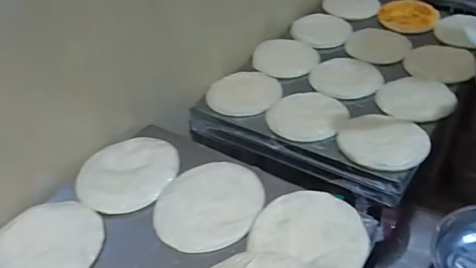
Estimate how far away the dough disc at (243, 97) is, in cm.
115.2
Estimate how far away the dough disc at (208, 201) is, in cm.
79.5
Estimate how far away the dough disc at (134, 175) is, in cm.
86.0
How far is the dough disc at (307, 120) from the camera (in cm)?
105.8
